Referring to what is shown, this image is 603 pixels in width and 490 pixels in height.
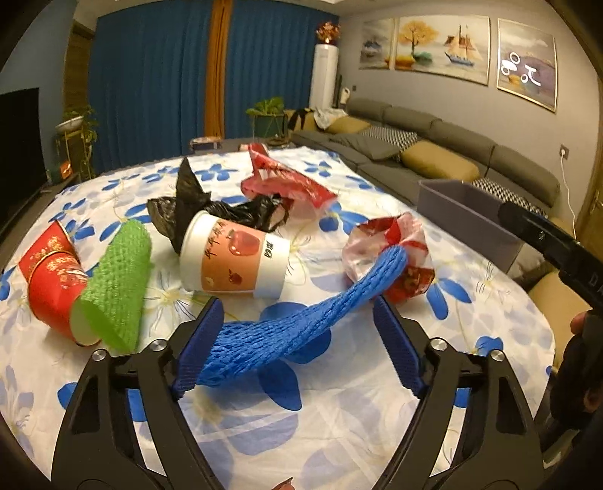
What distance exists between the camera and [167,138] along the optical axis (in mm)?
2426

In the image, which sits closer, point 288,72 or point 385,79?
point 385,79

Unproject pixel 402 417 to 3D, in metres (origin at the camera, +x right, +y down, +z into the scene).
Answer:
(0.071, 0.121, 0.110)

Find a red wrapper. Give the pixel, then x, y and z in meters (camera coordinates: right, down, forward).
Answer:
(286, 185), at (-0.015, -0.069, 0.282)

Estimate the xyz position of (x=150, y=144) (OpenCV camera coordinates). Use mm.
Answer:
(-1923, -1247, 2341)

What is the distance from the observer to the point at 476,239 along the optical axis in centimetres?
26.6

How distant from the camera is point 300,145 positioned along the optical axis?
2288 millimetres

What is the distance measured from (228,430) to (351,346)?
0.355 ft

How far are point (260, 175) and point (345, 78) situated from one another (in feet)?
11.06

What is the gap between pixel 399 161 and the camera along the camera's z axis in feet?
5.66

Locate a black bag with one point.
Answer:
(211,211)

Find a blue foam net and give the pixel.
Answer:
(302,328)

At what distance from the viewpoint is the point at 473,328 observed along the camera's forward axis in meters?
0.17

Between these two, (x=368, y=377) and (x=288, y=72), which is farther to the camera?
(x=288, y=72)

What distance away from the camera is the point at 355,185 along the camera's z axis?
440 millimetres

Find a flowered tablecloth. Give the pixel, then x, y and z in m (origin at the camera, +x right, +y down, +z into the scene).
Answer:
(339, 407), at (0.026, 0.109, 0.119)

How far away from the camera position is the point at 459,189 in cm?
42.9

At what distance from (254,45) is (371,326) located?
11.119 ft

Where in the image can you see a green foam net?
(117, 290)

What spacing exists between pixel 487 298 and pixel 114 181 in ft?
2.33

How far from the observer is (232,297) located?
0.620 feet

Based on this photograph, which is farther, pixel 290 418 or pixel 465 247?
pixel 465 247

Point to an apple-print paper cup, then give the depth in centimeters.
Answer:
(234, 260), 15.7 centimeters
